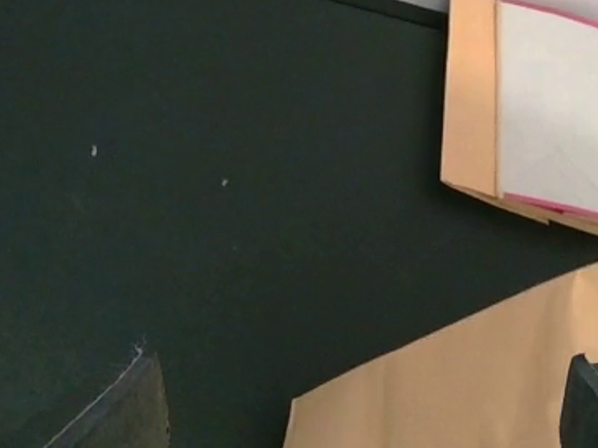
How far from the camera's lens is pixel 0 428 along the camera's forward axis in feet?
1.19

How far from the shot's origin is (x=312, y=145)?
1.585 ft

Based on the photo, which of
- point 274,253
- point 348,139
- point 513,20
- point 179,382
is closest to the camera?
point 179,382

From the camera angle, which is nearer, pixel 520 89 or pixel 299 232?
pixel 299 232

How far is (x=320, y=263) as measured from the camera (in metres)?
0.45

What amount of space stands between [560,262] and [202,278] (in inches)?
11.02

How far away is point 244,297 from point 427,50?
0.911 feet

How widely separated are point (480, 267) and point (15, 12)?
37.8cm

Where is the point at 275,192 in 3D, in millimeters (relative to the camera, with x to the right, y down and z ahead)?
(-15, -23, 460)

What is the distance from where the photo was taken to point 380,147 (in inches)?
19.67

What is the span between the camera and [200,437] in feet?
1.27

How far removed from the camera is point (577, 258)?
51.1 centimetres

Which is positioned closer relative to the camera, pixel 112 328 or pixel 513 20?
pixel 112 328

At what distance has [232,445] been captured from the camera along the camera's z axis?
389 millimetres

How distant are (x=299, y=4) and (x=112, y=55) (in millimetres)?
161

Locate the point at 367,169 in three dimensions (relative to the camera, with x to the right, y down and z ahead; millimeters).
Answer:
(52, -42, 488)

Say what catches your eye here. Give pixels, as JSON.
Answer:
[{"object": "bag", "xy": [458, 432]}]

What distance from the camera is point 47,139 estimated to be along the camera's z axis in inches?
16.91
